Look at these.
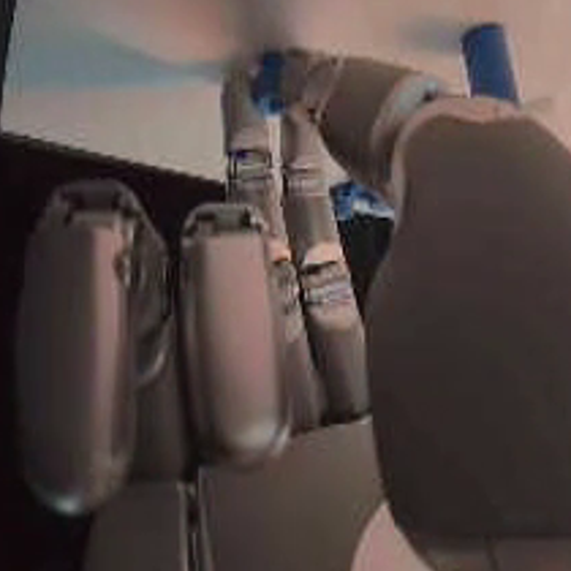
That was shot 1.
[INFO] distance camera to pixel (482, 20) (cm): 10.6
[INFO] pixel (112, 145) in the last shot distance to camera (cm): 18.5
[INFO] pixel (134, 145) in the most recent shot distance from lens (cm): 18.8
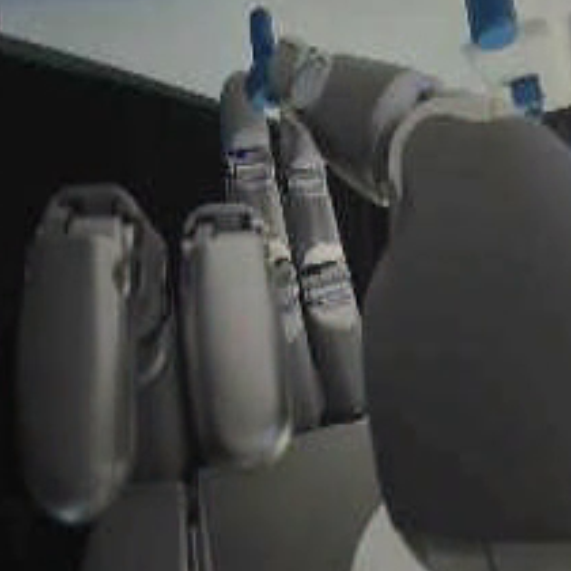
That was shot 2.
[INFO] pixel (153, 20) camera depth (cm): 15.6
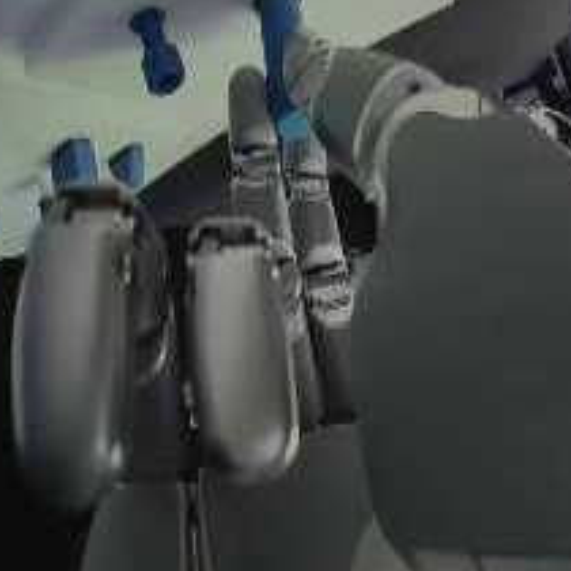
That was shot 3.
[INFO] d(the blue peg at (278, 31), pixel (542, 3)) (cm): 27.6
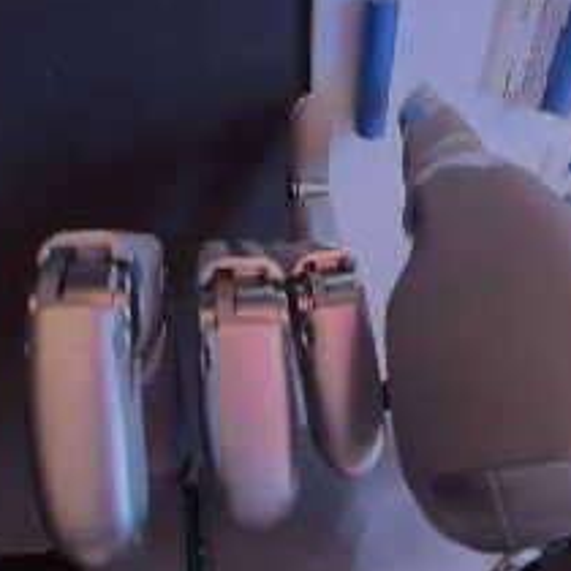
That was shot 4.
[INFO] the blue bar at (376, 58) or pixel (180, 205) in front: blue bar at (376, 58)
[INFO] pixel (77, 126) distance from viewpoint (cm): 11.4
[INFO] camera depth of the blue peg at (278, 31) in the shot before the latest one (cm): 11.6
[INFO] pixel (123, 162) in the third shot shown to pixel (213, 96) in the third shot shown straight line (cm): 5.9
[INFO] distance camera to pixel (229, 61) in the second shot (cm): 20.1
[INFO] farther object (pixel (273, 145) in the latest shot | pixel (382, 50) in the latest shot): pixel (273, 145) in the latest shot
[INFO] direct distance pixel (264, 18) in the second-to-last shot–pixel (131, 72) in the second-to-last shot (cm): 6.1
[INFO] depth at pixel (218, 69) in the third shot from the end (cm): 20.9
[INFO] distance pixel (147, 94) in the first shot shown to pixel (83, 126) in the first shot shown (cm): 4.4
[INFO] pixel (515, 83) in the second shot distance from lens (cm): 20.2
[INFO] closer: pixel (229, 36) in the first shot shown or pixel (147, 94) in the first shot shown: pixel (229, 36) in the first shot shown
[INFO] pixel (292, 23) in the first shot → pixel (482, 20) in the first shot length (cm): 7.2
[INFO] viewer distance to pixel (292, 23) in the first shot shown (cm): 11.1
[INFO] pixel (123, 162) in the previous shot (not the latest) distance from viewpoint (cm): 19.8
